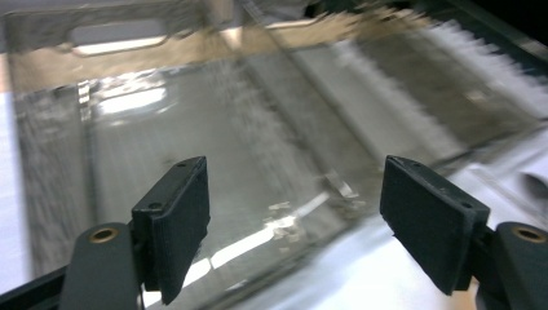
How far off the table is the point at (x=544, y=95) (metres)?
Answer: 0.040
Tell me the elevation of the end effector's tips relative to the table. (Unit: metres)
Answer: 0.122
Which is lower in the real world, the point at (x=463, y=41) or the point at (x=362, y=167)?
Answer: point at (x=463, y=41)
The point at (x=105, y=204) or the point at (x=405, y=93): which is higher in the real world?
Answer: point at (x=405, y=93)
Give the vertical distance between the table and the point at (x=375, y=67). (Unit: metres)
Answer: 0.024
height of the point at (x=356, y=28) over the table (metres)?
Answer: 0.043
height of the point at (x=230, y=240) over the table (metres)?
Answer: 0.000
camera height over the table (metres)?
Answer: 0.213
